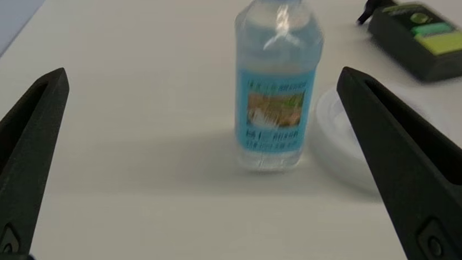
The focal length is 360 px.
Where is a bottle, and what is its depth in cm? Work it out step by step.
Location: (277, 31)
Endpoints: (237, 62), (318, 62)
Span in pixels = 318 - 237 = 81 px
Actual span ≈ 5.5 cm
Depth = focal length · actual span / span in pixels = 360 · 5.5 / 81 = 24.4 cm
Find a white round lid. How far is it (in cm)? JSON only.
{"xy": [332, 135], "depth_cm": 29.2}
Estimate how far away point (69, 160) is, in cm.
34.6
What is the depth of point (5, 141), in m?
0.088
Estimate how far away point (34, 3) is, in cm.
60.8
